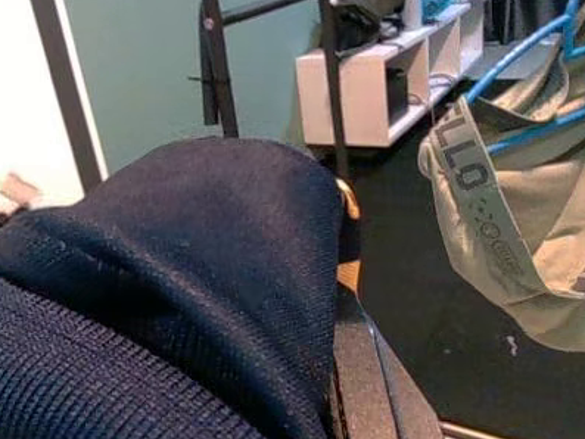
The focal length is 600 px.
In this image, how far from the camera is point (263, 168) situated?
0.09 meters

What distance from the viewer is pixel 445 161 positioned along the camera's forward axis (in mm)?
441

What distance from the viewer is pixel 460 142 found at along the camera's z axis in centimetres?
43.3

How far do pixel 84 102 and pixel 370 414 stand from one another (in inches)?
53.54

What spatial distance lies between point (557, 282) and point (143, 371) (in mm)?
461

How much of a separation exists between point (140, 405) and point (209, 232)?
0.079ft

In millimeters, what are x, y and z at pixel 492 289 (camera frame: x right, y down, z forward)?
(153, 54, 476)

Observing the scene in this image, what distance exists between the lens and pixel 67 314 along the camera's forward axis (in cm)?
6.7

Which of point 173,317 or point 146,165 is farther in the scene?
point 146,165

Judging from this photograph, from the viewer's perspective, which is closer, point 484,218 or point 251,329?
point 251,329

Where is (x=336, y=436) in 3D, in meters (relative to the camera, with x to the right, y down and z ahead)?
(0.005, 0.026, 0.073)

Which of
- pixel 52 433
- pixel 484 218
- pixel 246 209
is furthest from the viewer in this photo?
pixel 484 218

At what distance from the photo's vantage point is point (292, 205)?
8.8cm

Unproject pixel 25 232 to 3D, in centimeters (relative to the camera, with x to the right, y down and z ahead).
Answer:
(-3.4, 0.2, 7.2)

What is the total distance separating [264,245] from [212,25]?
64.7 centimetres

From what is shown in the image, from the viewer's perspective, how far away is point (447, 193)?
45.4cm

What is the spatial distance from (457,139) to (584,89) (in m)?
0.11

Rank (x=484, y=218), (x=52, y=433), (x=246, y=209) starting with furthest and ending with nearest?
(x=484, y=218)
(x=246, y=209)
(x=52, y=433)

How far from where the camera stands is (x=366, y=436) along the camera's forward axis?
0.07m

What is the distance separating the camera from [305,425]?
0.213ft

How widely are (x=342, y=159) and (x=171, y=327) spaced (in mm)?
869

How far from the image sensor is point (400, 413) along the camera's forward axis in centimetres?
7.6

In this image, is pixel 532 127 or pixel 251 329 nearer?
pixel 251 329
